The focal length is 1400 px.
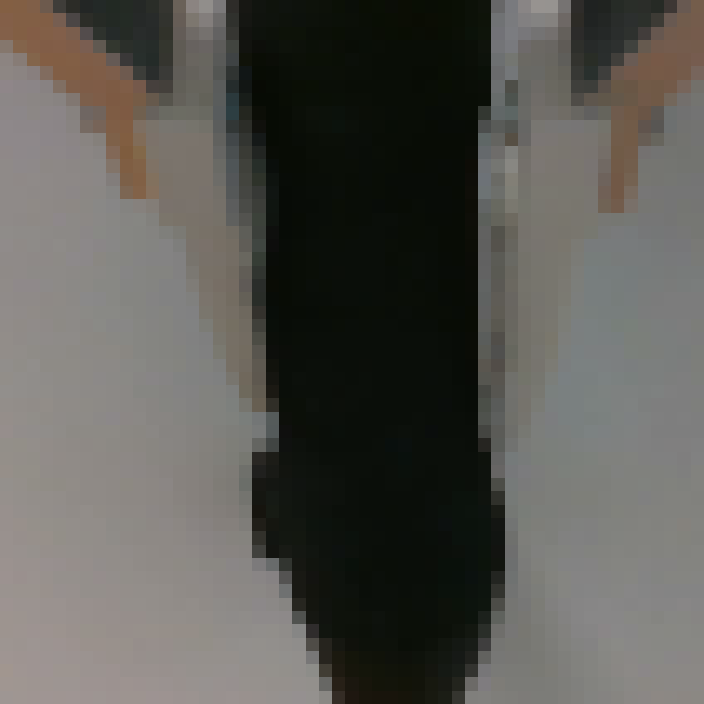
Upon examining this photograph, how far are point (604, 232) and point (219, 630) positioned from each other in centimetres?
16.1

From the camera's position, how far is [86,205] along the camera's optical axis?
13.69 inches

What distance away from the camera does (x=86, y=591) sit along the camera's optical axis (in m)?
0.397

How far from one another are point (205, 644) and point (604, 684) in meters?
0.114

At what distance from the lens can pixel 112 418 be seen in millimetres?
373

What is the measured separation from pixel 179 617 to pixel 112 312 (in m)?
0.095

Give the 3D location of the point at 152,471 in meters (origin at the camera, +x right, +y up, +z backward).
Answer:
(-0.054, -0.032, -0.379)

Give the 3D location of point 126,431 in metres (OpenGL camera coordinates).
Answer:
(-0.060, -0.021, -0.374)

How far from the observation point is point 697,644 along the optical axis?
0.383 meters

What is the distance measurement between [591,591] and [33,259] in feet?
0.561

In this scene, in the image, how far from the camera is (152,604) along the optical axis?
39.8 centimetres

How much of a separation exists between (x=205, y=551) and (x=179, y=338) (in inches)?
2.56

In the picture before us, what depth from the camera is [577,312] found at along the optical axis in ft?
1.128

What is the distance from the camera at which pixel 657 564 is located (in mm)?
373

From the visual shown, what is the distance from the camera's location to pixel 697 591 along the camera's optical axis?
1.231ft

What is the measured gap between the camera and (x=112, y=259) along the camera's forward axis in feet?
1.158

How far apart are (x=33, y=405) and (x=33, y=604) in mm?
64

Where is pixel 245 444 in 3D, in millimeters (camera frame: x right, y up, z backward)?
(-28, -25, -374)
